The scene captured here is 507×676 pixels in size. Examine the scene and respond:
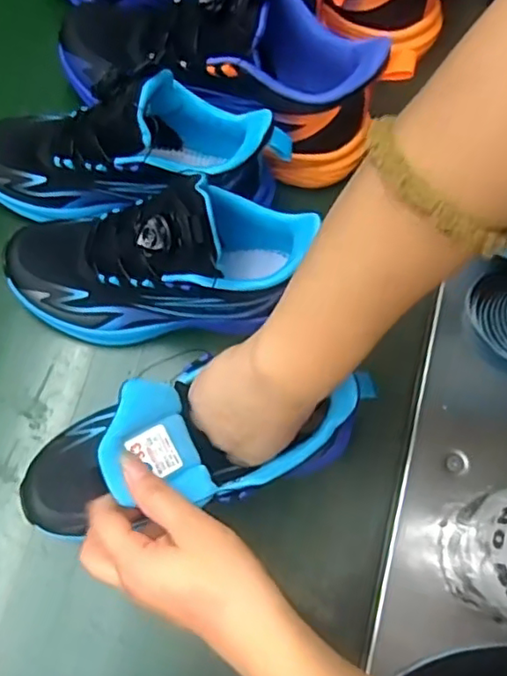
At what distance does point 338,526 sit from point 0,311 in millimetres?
302

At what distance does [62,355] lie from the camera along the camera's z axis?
17.99 inches

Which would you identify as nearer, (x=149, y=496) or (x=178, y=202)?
(x=149, y=496)

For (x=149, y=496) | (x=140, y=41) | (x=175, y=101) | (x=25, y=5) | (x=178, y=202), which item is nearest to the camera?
(x=149, y=496)

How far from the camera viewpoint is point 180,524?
30.2 cm

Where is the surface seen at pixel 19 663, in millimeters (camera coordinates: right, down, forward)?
(-159, 220, 394)

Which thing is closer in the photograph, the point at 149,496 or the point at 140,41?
the point at 149,496

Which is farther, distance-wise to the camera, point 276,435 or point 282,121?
point 282,121

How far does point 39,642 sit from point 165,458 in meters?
0.177

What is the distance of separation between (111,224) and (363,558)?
294 mm

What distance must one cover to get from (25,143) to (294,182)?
21.1cm

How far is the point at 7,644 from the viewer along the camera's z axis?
39.7 cm

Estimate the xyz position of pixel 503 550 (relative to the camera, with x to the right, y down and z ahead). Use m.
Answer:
(0.131, 0.114, 0.328)

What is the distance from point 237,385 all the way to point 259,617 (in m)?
0.115

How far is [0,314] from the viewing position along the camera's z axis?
46.2 centimetres

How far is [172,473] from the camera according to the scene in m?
0.342

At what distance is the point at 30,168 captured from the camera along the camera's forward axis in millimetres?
443

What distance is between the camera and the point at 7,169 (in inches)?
17.61

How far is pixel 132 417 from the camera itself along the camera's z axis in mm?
335

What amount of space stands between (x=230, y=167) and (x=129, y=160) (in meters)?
0.068

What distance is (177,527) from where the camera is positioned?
0.987 feet

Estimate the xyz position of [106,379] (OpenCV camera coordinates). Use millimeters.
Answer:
(-114, 33, 455)

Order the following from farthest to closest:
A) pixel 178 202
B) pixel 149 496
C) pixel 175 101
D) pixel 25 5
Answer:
pixel 25 5 → pixel 175 101 → pixel 178 202 → pixel 149 496
